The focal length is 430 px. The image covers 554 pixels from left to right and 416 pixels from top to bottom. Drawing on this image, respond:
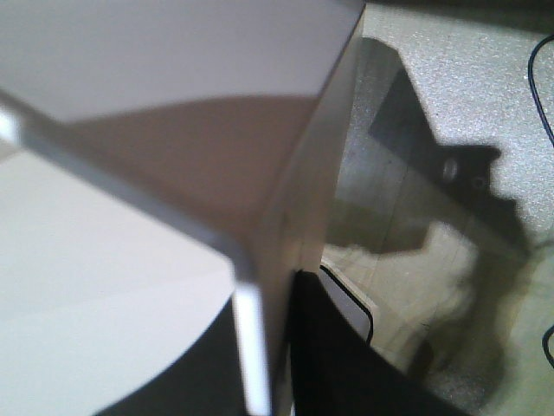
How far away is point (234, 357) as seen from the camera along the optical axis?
0.076 m

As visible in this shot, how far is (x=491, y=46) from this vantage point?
64.5 centimetres

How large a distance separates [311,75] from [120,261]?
22.3 cm

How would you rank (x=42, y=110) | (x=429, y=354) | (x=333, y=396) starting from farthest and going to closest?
(x=429, y=354), (x=42, y=110), (x=333, y=396)

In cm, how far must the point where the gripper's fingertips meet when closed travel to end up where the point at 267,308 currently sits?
2.3

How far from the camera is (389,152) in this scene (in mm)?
732

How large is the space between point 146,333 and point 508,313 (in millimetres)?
661

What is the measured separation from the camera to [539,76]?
24.96 inches

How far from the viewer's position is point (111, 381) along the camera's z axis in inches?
9.58

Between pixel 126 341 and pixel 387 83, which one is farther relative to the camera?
pixel 387 83

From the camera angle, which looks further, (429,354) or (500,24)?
(429,354)

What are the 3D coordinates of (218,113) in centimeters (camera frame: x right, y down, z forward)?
(-1.6, -2.1, 11.2)

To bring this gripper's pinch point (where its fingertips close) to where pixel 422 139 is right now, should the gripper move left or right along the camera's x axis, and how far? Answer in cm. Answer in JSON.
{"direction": "right", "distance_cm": 23.3}

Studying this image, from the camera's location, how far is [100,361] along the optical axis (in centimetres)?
25.3

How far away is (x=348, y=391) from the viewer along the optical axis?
0.065 m

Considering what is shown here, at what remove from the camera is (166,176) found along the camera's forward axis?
0.286 ft

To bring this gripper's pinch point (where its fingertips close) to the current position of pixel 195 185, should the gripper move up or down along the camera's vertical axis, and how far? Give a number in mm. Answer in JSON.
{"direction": "up", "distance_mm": 32}

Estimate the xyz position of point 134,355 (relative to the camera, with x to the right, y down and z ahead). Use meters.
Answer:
(-0.086, 0.095, 0.257)

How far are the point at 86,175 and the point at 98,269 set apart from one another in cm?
23.7

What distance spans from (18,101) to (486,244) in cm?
74.3

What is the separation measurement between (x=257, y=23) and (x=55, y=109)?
0.273ft

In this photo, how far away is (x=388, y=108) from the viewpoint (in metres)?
0.716

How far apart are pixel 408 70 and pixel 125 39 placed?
0.644 m

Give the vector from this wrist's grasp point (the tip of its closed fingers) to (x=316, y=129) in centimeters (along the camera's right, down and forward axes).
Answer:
(1.0, -4.9, 0.4)

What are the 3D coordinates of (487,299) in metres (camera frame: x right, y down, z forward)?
(0.349, 0.176, 0.735)

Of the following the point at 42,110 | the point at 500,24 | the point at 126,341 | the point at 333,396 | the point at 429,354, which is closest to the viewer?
the point at 333,396

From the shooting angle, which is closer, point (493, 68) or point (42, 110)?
point (42, 110)
